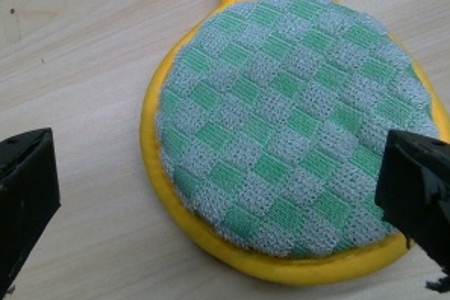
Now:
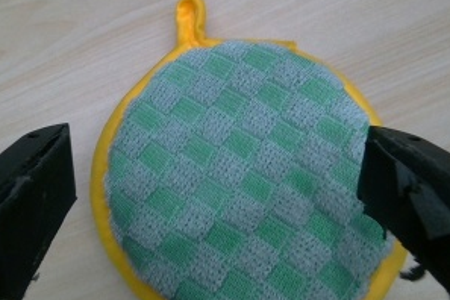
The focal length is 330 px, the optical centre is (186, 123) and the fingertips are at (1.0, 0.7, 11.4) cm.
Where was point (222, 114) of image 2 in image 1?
[269, 58]
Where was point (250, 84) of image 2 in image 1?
[296, 31]
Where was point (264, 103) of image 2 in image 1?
[309, 48]
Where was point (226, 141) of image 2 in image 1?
[272, 82]
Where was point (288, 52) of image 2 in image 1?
[332, 3]
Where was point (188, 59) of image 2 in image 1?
[235, 10]
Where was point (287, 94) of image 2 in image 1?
[331, 40]
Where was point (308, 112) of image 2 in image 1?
[352, 55]
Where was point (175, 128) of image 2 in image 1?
[223, 70]
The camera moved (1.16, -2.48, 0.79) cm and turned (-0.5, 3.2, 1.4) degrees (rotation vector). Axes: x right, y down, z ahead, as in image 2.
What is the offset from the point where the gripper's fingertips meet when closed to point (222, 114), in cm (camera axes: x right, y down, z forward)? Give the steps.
Same point in image 1: (269, 58)
Lens distortion: small
Corrected for the turn = (269, 58) rotated by (0.5, -3.2, -1.4) degrees = (248, 54)
Disparity in y = 54 - 114 = -60 px
Pixels from centre = 54 - 123 = -69 px
Depth = (focal length · move down - pixels from centre · move ahead) / disparity = (330 · (-2.48) - (-69) · 0.79) / (-60) = (-818.4 - (-54.51)) / (-60) = -763.89 / (-60) = 12.7 cm
Right of the camera = (x - centre x) · depth / focal length = (222 - 186) · 12.7 / 330 = 1.4 cm
Down from the camera = (y - centre y) · depth / focal length = (114 - 123) · 12.7 / 330 = -0.3 cm
From the fingertips = (right, down, depth) - fingertips = (1.4, -0.3, 12.7) - (1.0, 0.7, 11.4) = (0.4, -1.0, 1.3) cm
Would closing now pinch that exact spot? no
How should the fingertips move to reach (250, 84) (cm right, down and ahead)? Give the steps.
Same point in image 1: (296, 31)
Lens distortion: small
Corrected for the turn = (296, 31) rotated by (0.5, -3.2, -1.4) degrees = (274, 27)
Disparity in y = 27 - 84 = -57 px
Pixels from centre = 27 - 123 = -96 px
Depth = (focal length · move down - pixels from centre · move ahead) / disparity = (330 · (-2.48) - (-96) · 0.79) / (-57) = (-818.4 - (-75.84)) / (-57) = -742.56 / (-57) = 13.0 cm
Right of the camera = (x - centre x) · depth / focal length = (250 - 186) · 13.0 / 330 = 2.5 cm
Down from the camera = (y - centre y) · depth / focal length = (84 - 123) · 13.0 / 330 = -1.5 cm
From the fingertips = (right, down, depth) - fingertips = (2.5, -1.5, 13.0) - (1.0, 0.7, 11.4) = (1.5, -2.2, 1.6) cm
Would closing now pinch that exact spot? no
